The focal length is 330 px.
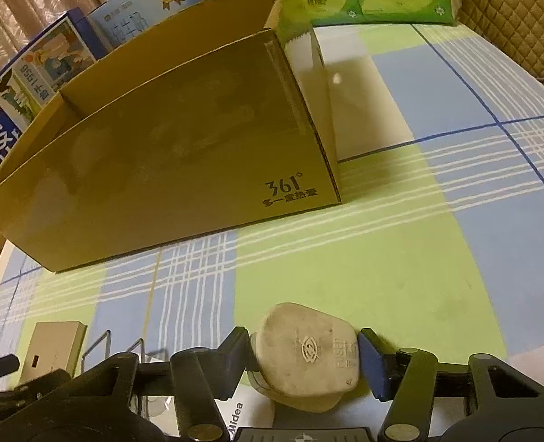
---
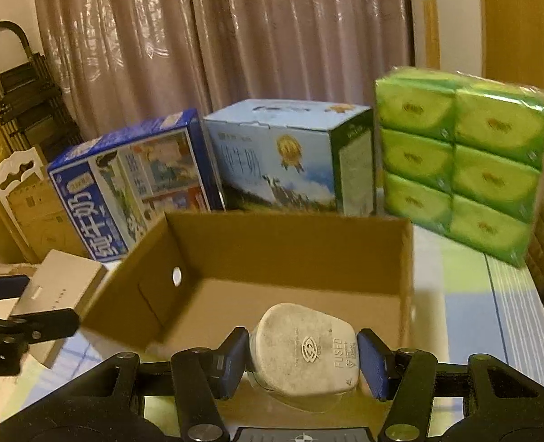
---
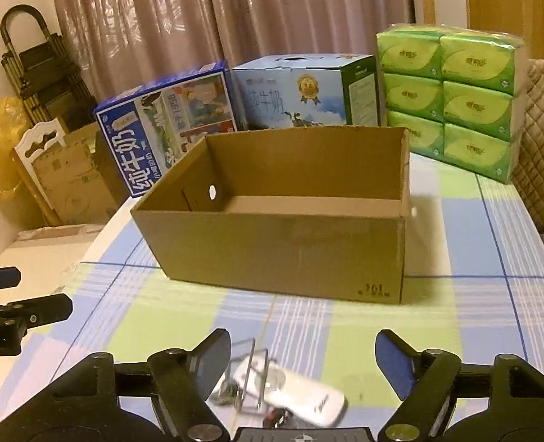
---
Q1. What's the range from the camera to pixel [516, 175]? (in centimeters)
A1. ~61.5 cm.

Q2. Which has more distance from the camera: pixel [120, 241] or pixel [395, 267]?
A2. Pixel [120, 241].

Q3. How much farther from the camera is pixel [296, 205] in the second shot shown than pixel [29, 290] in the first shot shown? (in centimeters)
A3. 18.5 cm.

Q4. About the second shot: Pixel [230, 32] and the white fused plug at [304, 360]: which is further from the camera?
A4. Pixel [230, 32].

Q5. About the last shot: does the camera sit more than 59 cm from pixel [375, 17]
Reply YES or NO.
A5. YES.

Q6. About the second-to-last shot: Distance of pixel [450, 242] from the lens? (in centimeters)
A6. ~48.8 cm.

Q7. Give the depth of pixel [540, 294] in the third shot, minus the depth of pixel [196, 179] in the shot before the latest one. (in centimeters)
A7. -23.1 cm.

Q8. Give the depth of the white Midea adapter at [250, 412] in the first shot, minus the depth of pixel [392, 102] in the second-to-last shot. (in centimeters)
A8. -31.5 cm.

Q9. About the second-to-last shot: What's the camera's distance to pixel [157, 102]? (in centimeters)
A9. ~153.8 cm.

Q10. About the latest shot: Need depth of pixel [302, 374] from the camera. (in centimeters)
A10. ~31.9 cm.

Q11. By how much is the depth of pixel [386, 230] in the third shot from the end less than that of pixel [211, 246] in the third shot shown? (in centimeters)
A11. 19.9 cm.

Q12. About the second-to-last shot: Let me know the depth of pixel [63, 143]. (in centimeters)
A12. ~166.3 cm.

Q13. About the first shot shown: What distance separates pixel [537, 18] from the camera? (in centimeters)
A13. ~41.8 cm.

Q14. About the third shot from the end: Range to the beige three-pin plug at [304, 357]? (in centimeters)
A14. ~11.9 cm.

